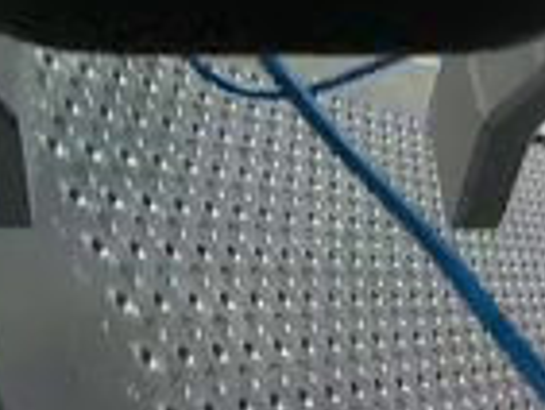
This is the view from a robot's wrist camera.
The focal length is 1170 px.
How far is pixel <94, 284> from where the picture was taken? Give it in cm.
36 centimetres.
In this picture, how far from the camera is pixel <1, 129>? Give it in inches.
6 inches.
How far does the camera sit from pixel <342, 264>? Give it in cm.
51 centimetres.
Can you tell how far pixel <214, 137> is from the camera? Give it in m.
0.49 metres.
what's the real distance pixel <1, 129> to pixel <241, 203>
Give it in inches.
13 inches.
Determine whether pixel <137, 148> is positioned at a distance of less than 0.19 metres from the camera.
No.
